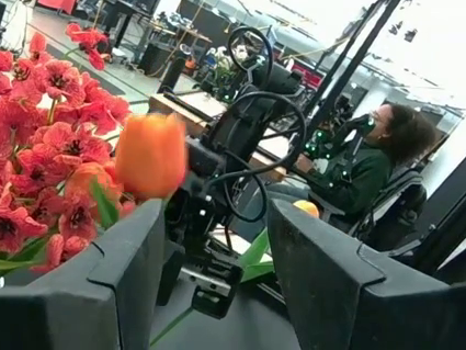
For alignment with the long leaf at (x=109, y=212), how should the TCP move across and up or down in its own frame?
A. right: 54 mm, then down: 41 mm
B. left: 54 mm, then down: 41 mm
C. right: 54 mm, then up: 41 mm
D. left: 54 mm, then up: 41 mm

B

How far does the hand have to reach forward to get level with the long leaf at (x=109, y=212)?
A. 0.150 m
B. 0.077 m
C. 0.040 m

B

